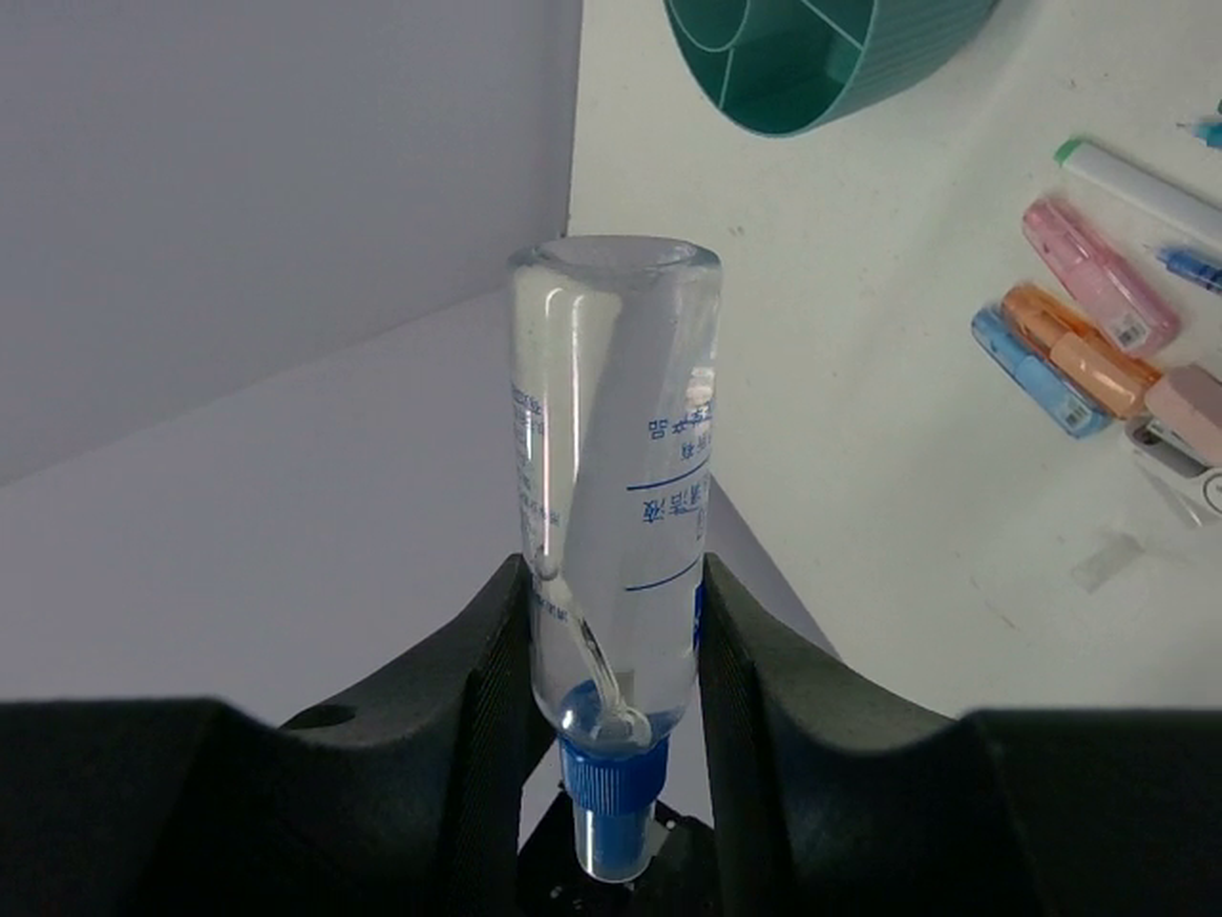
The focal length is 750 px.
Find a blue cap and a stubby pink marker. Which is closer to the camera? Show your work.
Blue cap: pixel (613, 791), depth ≈ 14.1 cm
Stubby pink marker: pixel (1135, 319), depth ≈ 32.4 cm
Compare the depths: 14.1 < 32.4
Closer to the camera: blue cap
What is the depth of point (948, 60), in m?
0.332
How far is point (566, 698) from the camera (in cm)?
12.9
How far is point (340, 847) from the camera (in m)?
0.053
